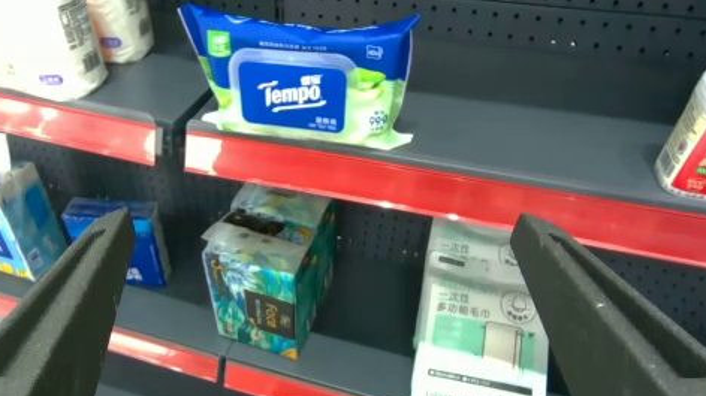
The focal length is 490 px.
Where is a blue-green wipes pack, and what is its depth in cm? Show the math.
Position in the image: (298, 76)
Opposite edges: (205, 74), (406, 82)
Size in pixels = sqrt((406 - 205)**2 + (82 - 74)**2) = 201 px
True size ~ 17.3 cm
Depth = focal length * true size / size in pixels = 490 * 17.3 / 201 = 42.2 cm
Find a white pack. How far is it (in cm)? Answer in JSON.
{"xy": [480, 325], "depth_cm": 68.4}
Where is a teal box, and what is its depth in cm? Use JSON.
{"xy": [266, 265], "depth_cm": 61.9}
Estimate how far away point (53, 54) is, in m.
0.467
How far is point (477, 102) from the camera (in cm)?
51.3
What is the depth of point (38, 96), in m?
0.500
